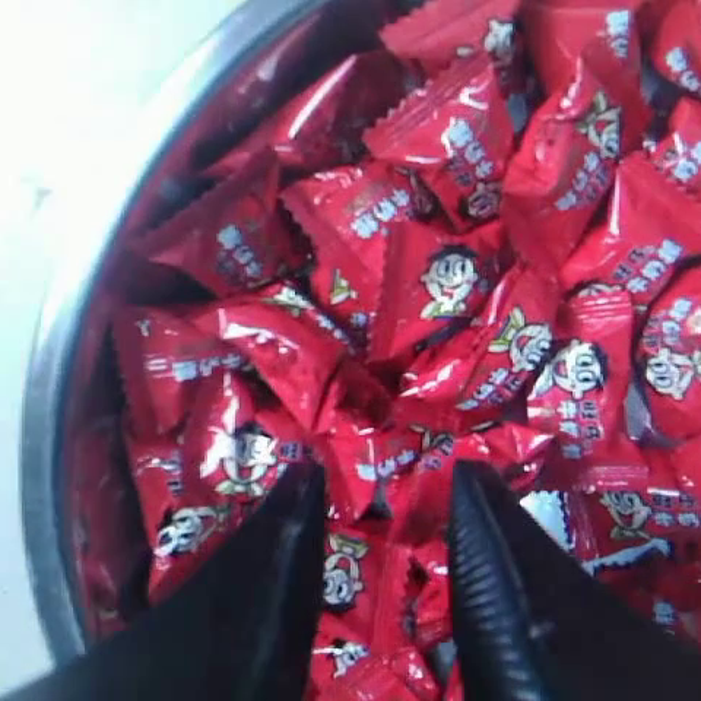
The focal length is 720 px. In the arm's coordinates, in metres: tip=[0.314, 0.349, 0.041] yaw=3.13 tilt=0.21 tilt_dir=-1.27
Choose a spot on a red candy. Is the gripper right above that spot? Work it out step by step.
Red candy: pixel (697, 343)
Spot straight below the gripper: (398, 441)
Offset right in the image ~ 0.063 m
Offset up in the image ~ 0.023 m
Image right, in the arm's axes = (cos(yaw), sin(yaw)) = (cos(3.13), sin(3.13)) = (-1.000, 0.012)
Image up, in the arm's axes = (-sin(yaw), cos(yaw)) = (-0.012, -1.000)
Move = offset right * image right + offset up * image up = 0.063 * (-1.000, 0.012) + 0.023 * (-0.012, -1.000) = (-0.063, -0.022) m
Target = tip + move = (0.314, 0.349) + (-0.063, -0.022) = (0.251, 0.327) m
Length of the move = sqrt((-0.063)**2 + (-0.022)**2) = 0.067 m
Lined up (within 0.02 m)? 0.067 >= 0.02, so no
